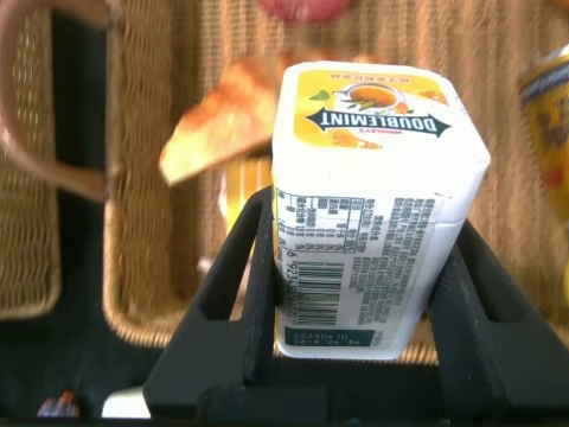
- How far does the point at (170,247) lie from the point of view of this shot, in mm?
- 291 mm.
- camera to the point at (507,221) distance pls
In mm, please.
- 240 mm.
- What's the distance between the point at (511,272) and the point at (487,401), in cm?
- 19.8 cm.
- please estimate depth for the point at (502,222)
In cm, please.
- 24.1 cm.
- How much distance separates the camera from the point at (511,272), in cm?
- 24.0 cm.
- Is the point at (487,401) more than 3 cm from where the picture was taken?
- Yes.
